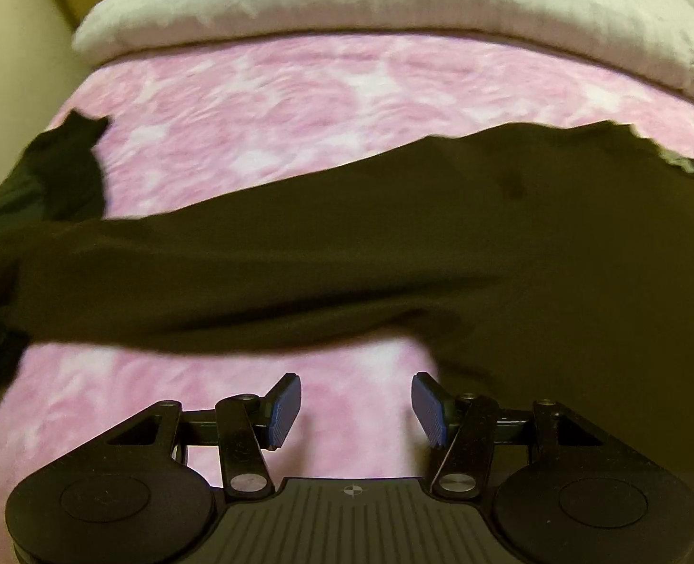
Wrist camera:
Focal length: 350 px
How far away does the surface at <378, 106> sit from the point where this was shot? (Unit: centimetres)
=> 29.3 centimetres
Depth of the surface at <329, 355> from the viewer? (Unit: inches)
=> 7.7 inches
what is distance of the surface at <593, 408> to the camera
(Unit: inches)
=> 5.8 inches
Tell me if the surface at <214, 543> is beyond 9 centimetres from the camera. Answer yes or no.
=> No
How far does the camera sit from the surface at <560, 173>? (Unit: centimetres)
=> 21.8 centimetres
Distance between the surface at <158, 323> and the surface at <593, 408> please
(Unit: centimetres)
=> 26.7 centimetres
